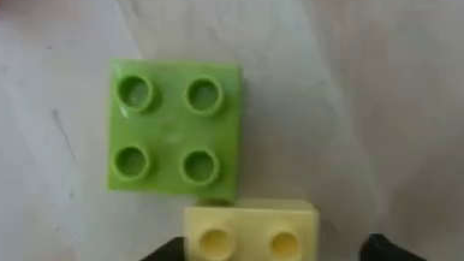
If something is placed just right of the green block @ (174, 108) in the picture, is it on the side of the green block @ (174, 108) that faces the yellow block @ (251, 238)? Yes.
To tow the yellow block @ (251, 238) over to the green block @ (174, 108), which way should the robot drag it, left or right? Left.
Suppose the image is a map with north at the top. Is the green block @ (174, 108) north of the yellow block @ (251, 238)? Yes.
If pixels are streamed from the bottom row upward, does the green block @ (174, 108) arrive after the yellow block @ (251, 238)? Yes.
